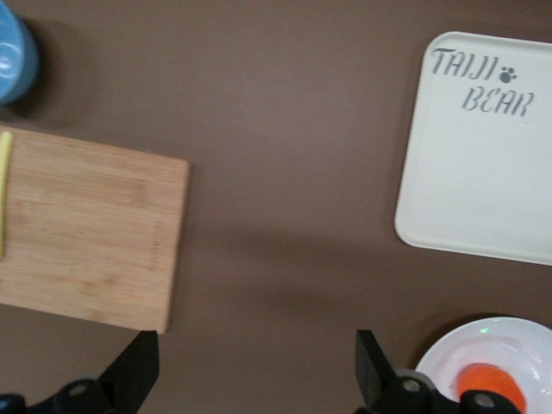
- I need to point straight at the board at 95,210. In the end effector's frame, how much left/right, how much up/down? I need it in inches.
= left 9.0; up 1.5
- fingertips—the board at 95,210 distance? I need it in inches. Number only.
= 14.0
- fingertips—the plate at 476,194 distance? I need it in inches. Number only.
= 14.7
